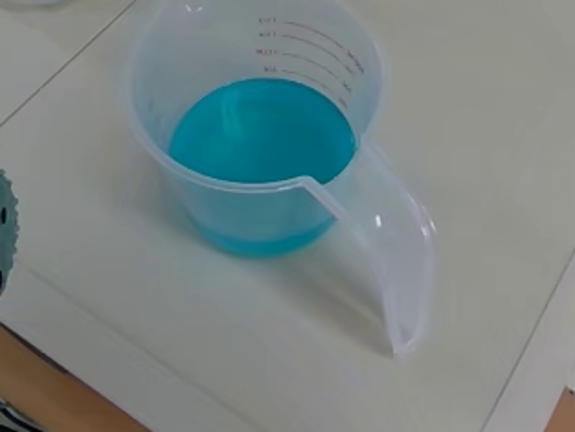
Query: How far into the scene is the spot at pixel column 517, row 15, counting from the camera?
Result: 14.5 in
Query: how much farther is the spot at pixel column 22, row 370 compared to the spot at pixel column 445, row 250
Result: 8.3 in
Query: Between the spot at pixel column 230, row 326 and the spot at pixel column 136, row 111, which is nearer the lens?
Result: the spot at pixel column 136, row 111
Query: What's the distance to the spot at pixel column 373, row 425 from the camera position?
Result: 11.2 in
